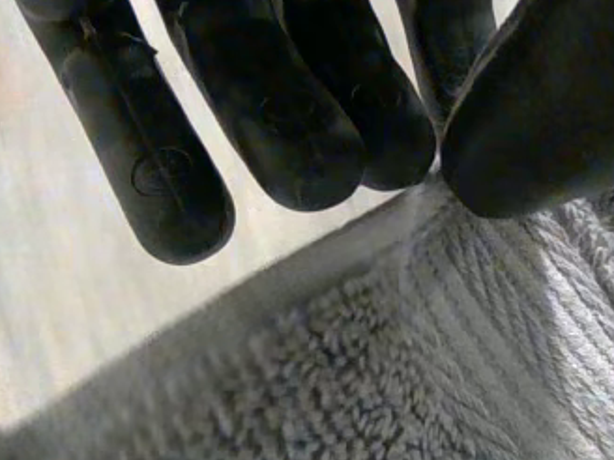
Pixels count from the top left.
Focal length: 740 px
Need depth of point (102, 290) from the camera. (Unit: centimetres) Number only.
52.5
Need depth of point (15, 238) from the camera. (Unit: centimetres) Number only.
50.9
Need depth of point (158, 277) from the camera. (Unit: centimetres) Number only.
53.6
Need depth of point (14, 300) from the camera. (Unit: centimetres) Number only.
50.8
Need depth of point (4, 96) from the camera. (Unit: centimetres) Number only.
50.9
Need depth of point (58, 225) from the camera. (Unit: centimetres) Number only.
51.7
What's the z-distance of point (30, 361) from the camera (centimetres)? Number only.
51.0
